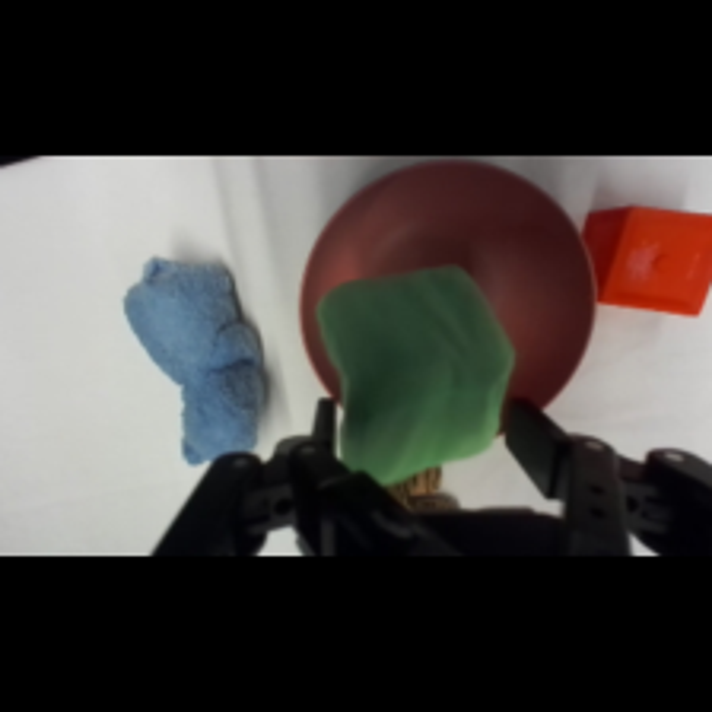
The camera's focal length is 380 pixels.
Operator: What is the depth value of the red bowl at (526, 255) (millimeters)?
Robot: 254 mm
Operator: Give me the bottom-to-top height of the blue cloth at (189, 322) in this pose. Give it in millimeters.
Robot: 71 mm
